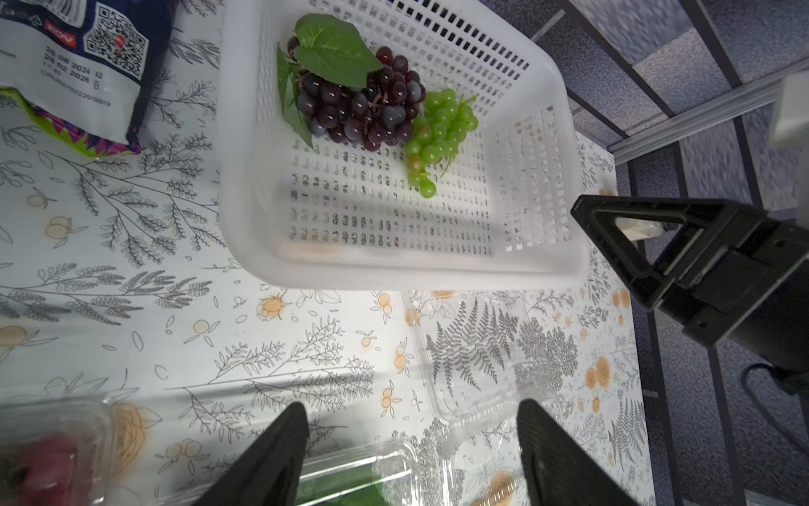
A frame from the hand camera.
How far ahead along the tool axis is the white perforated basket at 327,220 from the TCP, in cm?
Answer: 19.4 centimeters.
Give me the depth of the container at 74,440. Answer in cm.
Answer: 17.0 centimeters.
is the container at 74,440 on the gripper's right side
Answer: Nope.
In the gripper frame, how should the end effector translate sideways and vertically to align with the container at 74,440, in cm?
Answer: 20.0 centimeters to the left, 8.3 centimeters down.
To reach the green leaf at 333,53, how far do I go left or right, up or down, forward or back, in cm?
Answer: 6.4 centimeters to the left, 11.9 centimeters up, 22.3 centimeters forward.
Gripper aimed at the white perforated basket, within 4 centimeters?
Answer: Nope.
